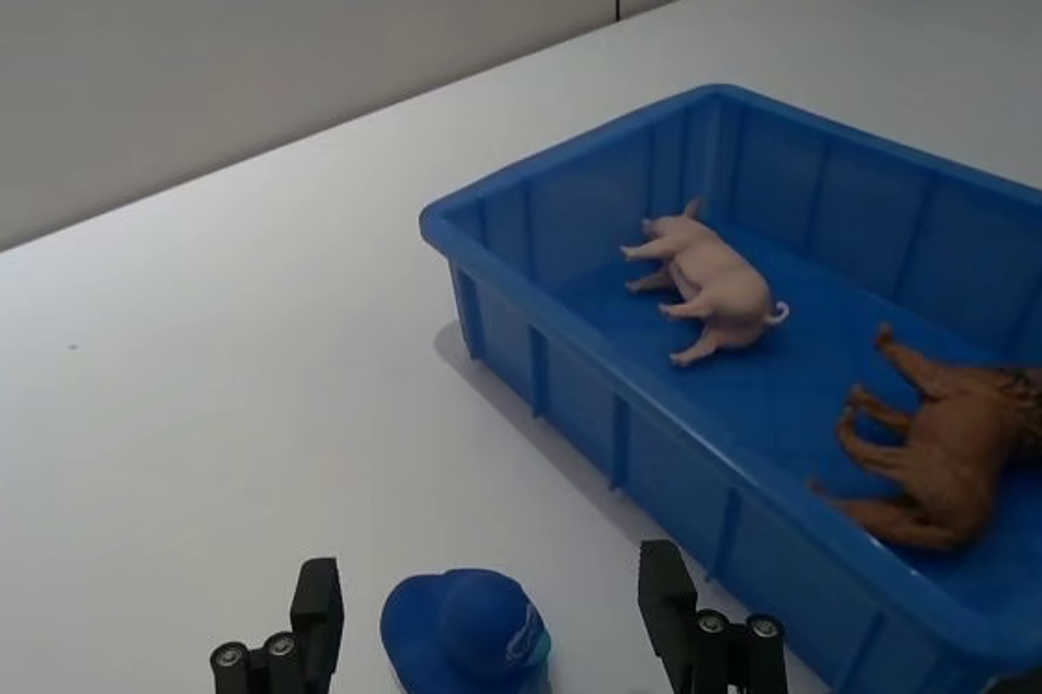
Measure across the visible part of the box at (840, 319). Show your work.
True span ≈ 17.6 cm
Edges: (656, 519), (977, 172)
Apparent span = √((977 − 656)² + (519 − 172)²) = 473 px
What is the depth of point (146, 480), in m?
0.294
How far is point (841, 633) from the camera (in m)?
0.192
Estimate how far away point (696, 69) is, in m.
0.545
